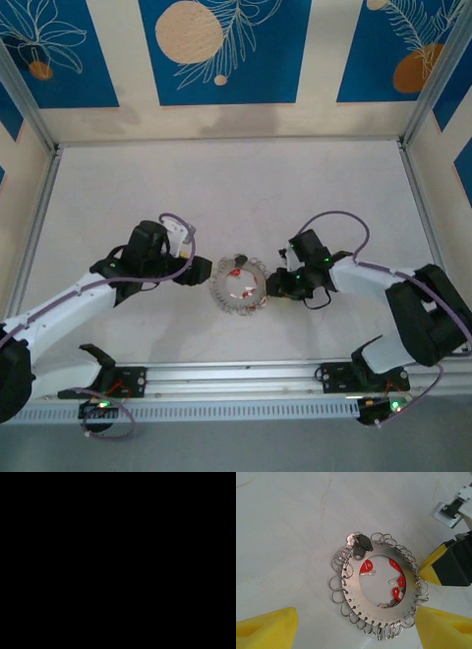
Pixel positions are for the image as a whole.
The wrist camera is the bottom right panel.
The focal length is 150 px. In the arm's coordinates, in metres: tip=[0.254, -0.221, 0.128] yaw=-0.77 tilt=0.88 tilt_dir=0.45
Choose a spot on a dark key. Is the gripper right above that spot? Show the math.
Dark key: at (364, 542)
Going straight down, the gripper lands at: (324, 614)
Offset right in the image ≈ 0.055 m
Offset up in the image ≈ 0.108 m
Image right, in the arm's axes = (cos(yaw), sin(yaw)) = (cos(-0.77), sin(-0.77)) = (0.718, -0.696)
Image up, in the arm's axes = (-sin(yaw), cos(yaw)) = (0.696, 0.718)
Move = offset right * image right + offset up * image up = 0.055 * (0.718, -0.696) + 0.108 * (0.696, 0.718) = (0.115, 0.039) m
Target = tip + move = (0.254, -0.221) + (0.115, 0.039) = (0.369, -0.182) m
Length of the move = sqrt(0.115^2 + 0.039^2) = 0.121 m
Lined up (within 0.02 m)? 0.121 >= 0.02, so no
